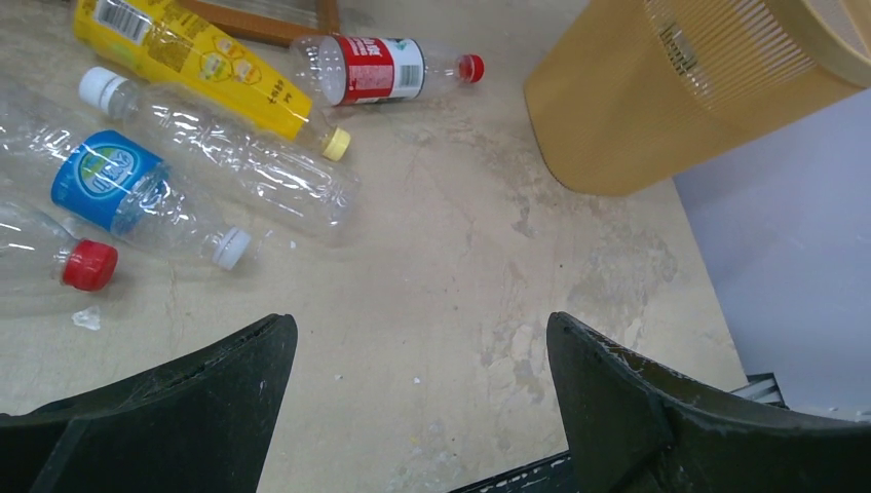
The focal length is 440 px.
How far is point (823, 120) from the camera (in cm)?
60.3
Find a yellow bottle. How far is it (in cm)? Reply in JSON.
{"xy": [149, 35], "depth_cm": 32.7}
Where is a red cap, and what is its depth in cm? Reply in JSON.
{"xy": [91, 262], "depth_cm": 27.7}
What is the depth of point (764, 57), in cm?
37.2
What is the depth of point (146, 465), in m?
0.07
